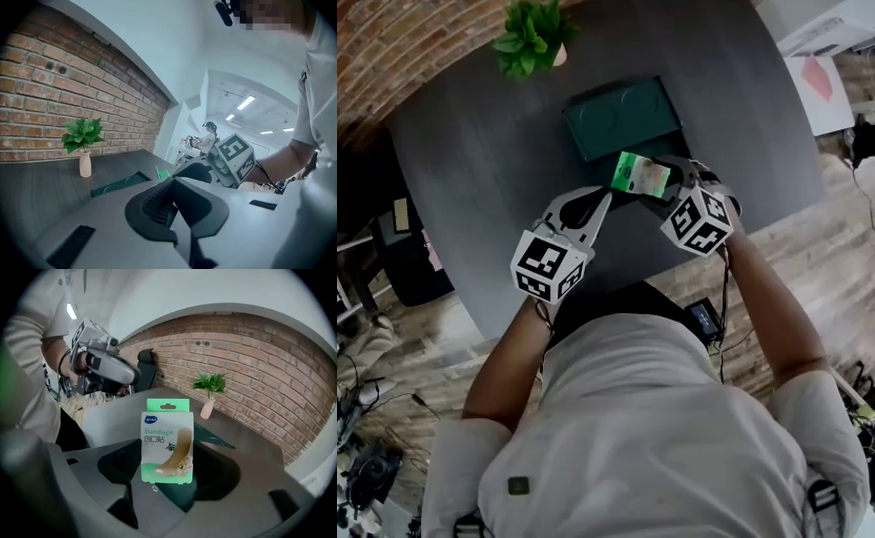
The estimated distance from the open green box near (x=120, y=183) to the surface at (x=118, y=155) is 40 centimeters.
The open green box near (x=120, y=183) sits 29 centimeters from the camera.
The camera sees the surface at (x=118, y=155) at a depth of 62 centimeters.
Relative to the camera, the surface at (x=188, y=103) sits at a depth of 119 centimeters.
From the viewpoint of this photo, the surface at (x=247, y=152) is 12 centimeters away.
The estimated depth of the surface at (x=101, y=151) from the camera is 52 centimeters.
